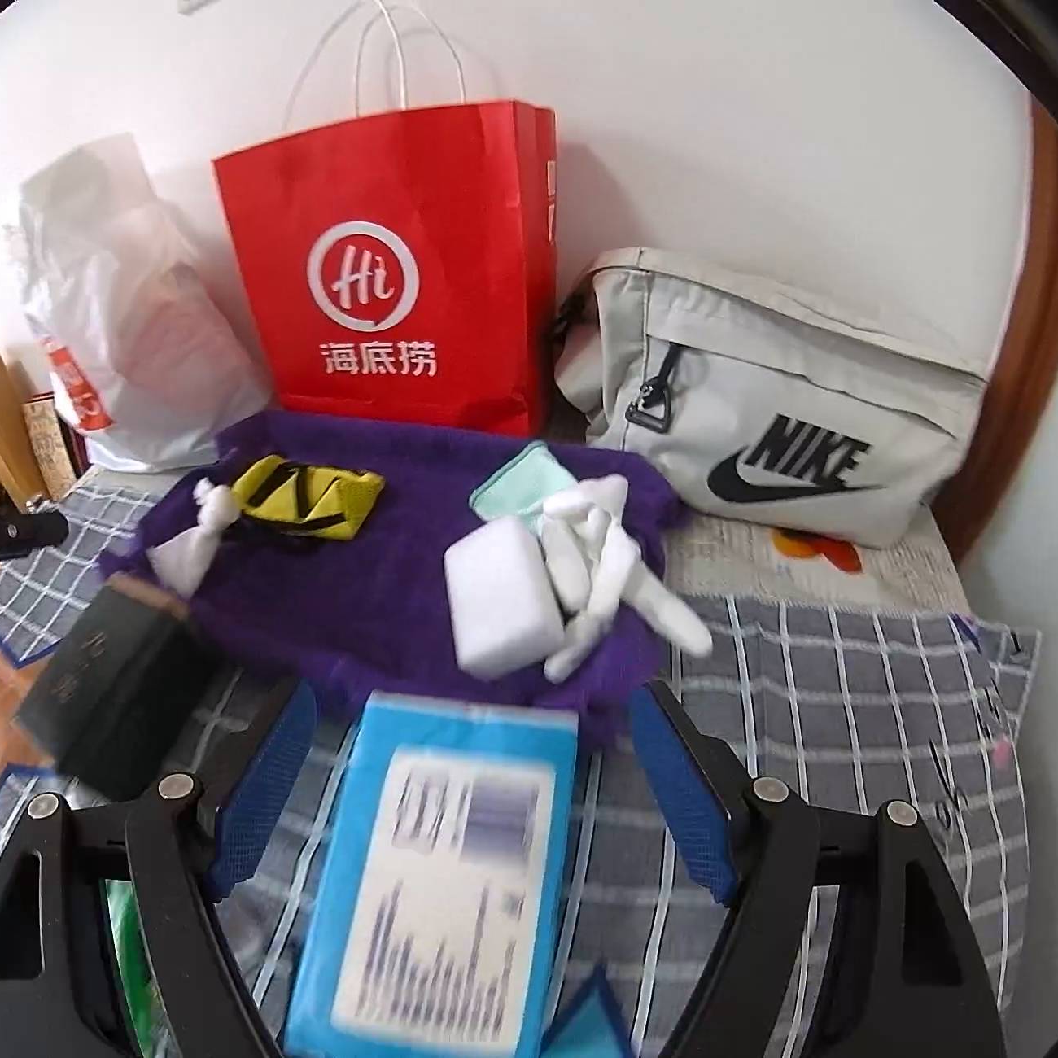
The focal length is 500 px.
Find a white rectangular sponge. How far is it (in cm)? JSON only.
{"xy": [504, 598], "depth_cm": 25.4}
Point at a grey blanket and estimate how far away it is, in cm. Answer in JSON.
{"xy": [862, 692], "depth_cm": 23.8}
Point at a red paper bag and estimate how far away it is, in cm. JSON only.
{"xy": [398, 268], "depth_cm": 29.4}
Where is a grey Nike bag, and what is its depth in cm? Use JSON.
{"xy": [789, 407], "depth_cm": 27.1}
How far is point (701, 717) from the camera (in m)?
0.24
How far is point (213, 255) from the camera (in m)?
0.41
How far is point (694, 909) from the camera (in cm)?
17.2
